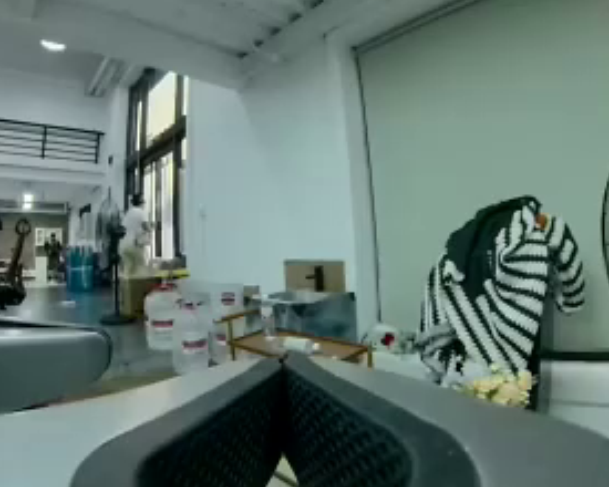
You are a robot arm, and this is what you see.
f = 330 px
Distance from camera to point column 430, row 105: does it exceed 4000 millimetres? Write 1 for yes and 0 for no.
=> 0
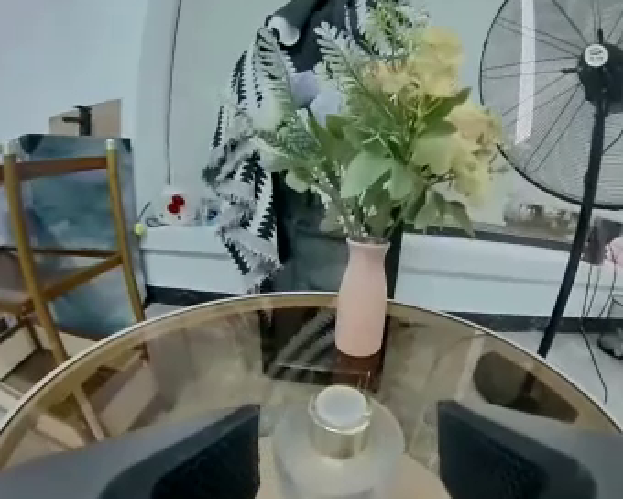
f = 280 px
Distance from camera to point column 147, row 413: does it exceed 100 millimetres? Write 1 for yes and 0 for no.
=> 1
